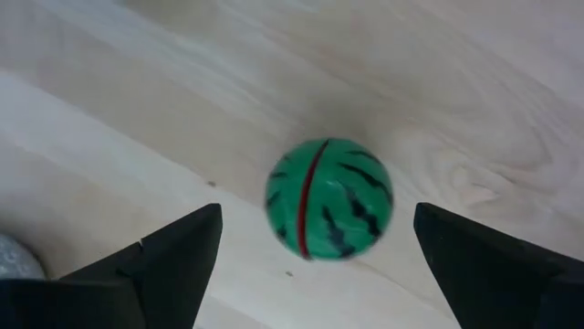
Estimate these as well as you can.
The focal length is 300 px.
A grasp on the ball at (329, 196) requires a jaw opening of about 0.058 metres.
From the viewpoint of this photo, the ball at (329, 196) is 0.121 metres away.
